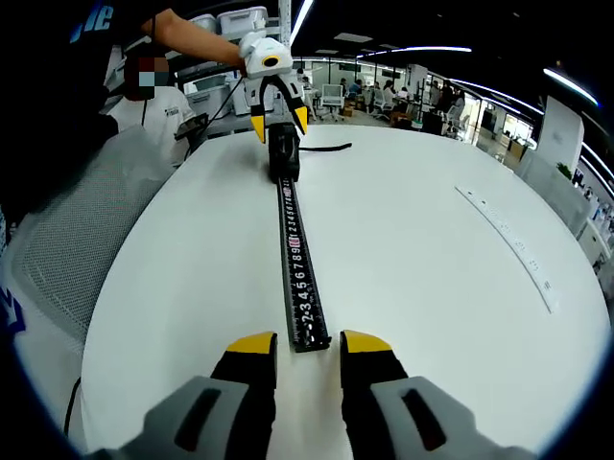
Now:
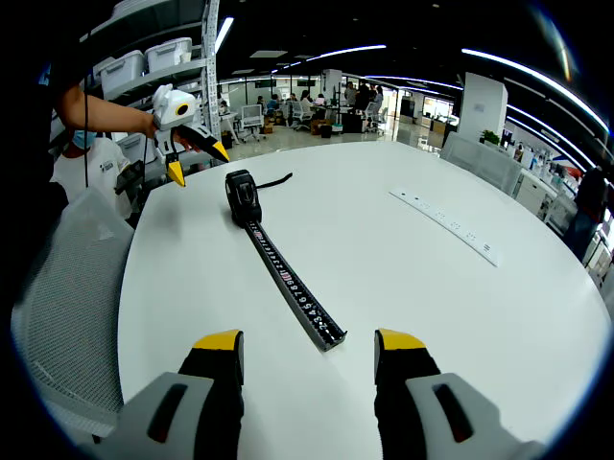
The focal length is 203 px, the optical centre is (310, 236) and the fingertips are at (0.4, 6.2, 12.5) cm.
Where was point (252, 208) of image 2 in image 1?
[289, 163]
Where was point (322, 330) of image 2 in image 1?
[304, 323]
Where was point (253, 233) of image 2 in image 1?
[282, 189]
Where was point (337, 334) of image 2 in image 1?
[319, 337]
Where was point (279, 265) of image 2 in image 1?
[293, 228]
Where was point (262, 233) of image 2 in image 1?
[292, 191]
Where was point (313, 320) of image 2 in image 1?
[298, 306]
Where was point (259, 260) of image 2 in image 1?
[276, 219]
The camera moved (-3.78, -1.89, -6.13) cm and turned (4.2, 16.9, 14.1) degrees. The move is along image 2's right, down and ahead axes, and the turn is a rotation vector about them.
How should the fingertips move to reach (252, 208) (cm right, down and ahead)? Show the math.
Match in image 1: (289, 163)
Lens distortion: small
With the camera's turn undone = (289, 163) rotated by (-4.2, -16.9, -14.1) degrees = (209, 189)
Shift in x = 209 - 252 = -43 px
Pixels from centre = 209 - 310 = -101 px
Depth = (focal length * move right - pixels from centre * move ahead) / shift = (203 * (-3.78) - (-101) * (-6.13)) / (-43) = (-767.34 - 619.13) / (-43) = -1386.47 / (-43) = 32.2 cm
Right of the camera ~ -9.4 cm
Down from the camera ~ -4.6 cm
Offset = (right, down, depth) - fingertips = (-9.4, -4.6, 32.2) - (0.4, 6.2, 12.5) = (-9.8, -10.8, 19.7) cm
Would the fingertips close on that exact spot? no
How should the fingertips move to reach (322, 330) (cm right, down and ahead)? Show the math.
Match in image 1: (304, 323)
Lens distortion: small
With the camera's turn undone = (304, 323) rotated by (-4.2, -16.9, -14.1) degrees = (267, 351)
Shift in x = 267 - 322 = -55 px
Pixels from centre = 267 - 310 = -43 px
Depth = (focal length * move right - pixels from centre * move ahead) / shift = (203 * (-3.78) - (-43) * (-6.13)) / (-55) = (-767.34 - 263.59) / (-55) = -1030.93 / (-55) = 18.7 cm
Right of the camera ~ 1.3 cm
Down from the camera ~ 9.4 cm
Offset = (right, down, depth) - fingertips = (1.3, 9.4, 18.7) - (0.4, 6.2, 12.5) = (0.9, 3.2, 6.2) cm
Would the fingertips close on that exact spot? no
